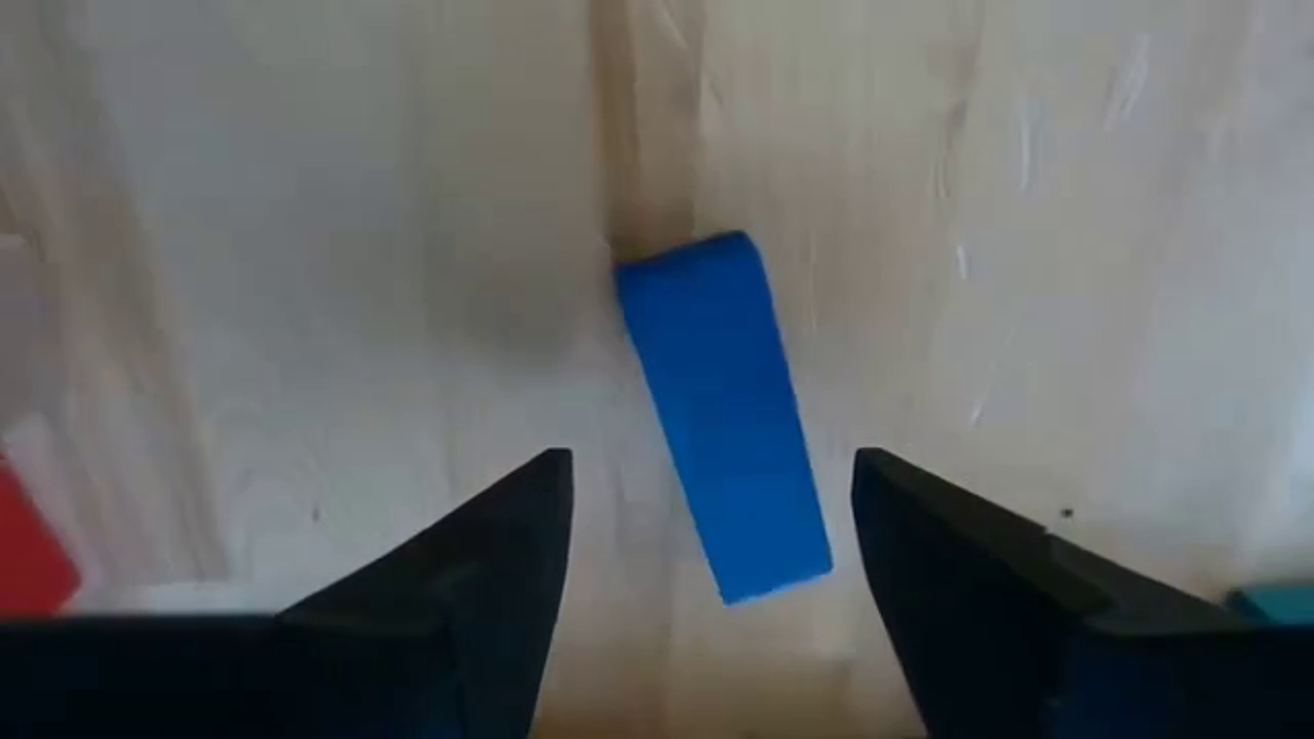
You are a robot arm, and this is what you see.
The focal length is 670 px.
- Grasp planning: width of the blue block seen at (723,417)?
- 2.5 cm.
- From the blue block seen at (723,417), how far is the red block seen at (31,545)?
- 13.6 cm.
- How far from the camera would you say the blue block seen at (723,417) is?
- 12.3 cm.
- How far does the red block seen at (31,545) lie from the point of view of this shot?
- 12.8 cm.
